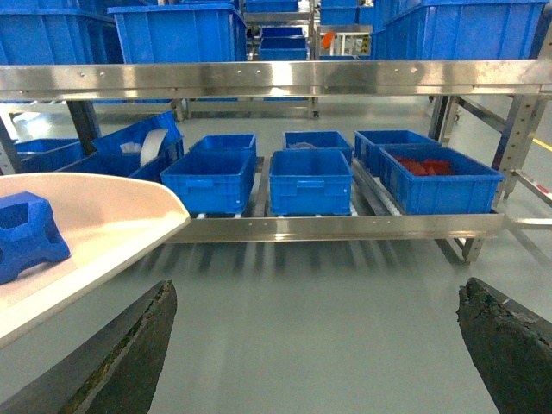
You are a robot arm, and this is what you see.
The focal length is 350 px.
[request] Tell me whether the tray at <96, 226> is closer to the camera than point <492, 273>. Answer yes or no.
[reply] Yes
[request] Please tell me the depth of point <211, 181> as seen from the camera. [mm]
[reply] 1315 mm
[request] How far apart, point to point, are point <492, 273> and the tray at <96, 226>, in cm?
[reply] 167.8 cm
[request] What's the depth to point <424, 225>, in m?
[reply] 1.310 m
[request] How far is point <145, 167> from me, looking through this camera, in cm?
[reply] 144.1 cm
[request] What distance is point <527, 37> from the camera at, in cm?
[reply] 99.2 cm
